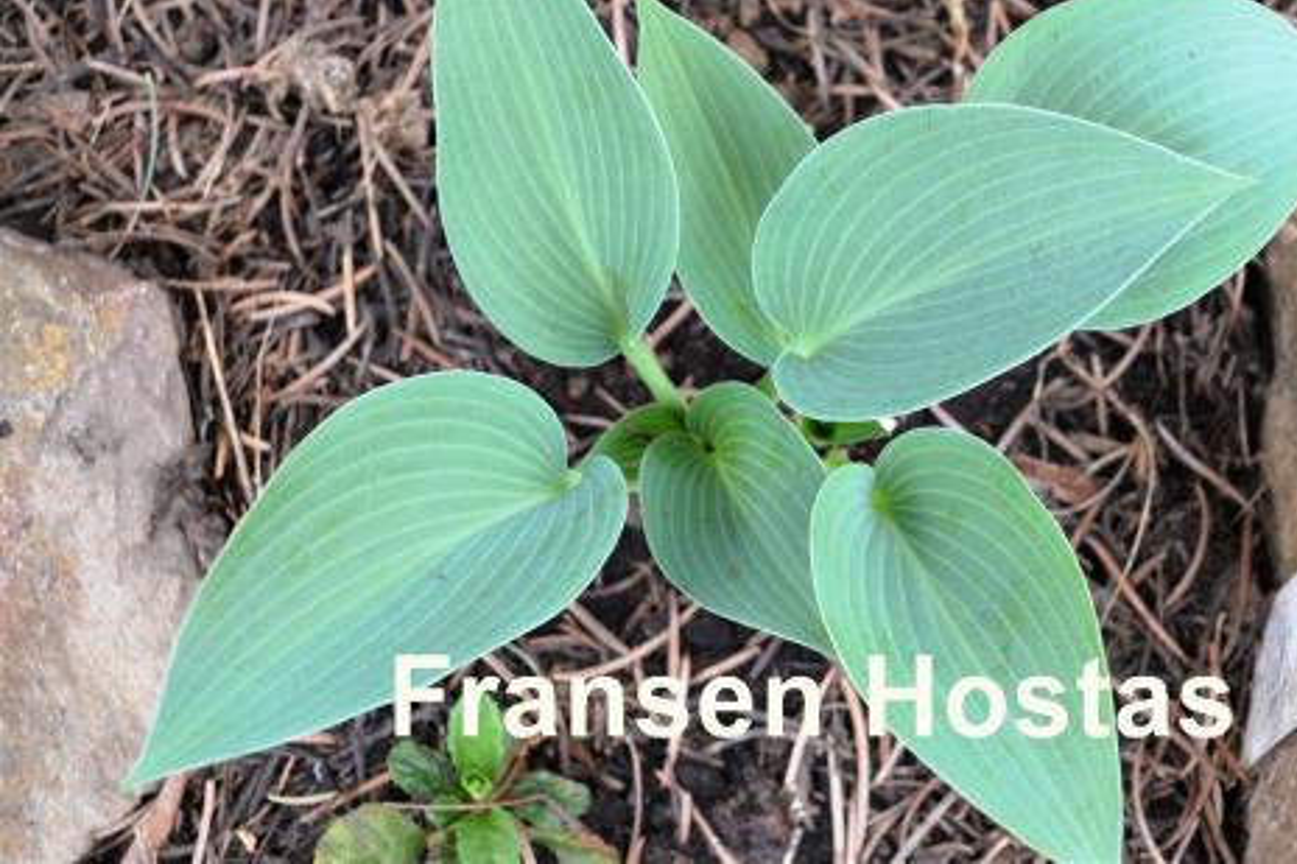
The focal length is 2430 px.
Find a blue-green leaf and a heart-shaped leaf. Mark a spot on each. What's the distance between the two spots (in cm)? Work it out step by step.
Blue-green leaf: at (540, 149), depth ≈ 52.3 cm
Heart-shaped leaf: at (384, 563), depth ≈ 49.5 cm
Offset across the image ≈ 9.1 cm
Depth offset = 52.3 - 49.5 = 2.8 cm
Distance = √(offset across the image² + depth offset²) = √(9.1² + 2.8²) = 9.5 cm
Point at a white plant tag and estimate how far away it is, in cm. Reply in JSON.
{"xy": [1292, 652], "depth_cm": 58.9}
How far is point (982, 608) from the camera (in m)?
0.51
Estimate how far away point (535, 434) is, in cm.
52.2
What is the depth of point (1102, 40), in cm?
54.1
